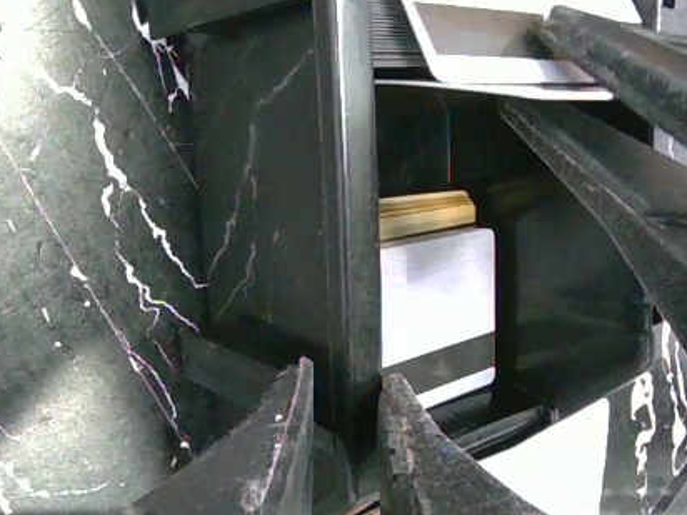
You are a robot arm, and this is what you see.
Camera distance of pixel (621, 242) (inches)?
Approximately 5.8 in.

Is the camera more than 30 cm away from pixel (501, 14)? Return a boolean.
False

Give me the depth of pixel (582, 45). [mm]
Approximately 151 mm.

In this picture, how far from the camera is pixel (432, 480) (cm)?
Approximately 8.5 cm.

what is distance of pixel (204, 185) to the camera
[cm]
Approximately 19.4 cm.

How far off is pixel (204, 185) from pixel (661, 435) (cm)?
Approximately 32.2 cm.

